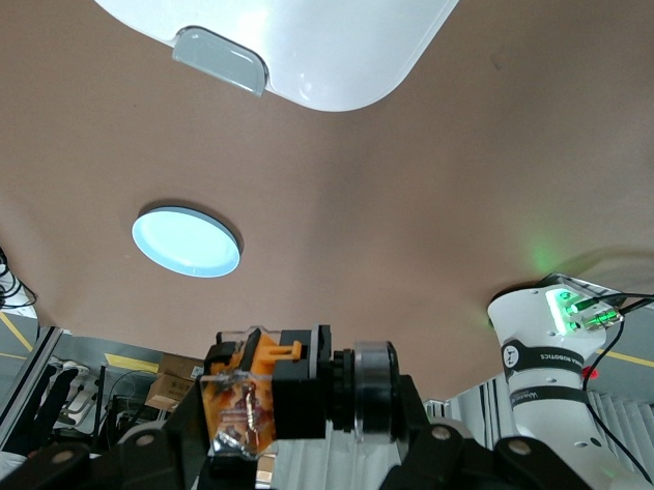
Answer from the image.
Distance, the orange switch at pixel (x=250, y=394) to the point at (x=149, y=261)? 72.6 centimeters
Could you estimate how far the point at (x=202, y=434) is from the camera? 13.6 centimeters
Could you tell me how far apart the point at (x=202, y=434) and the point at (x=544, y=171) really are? 51.9 centimeters
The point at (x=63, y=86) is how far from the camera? 48.5 centimeters
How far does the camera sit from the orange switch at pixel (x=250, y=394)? 13.0 centimeters
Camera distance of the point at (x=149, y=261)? 78.1 centimeters
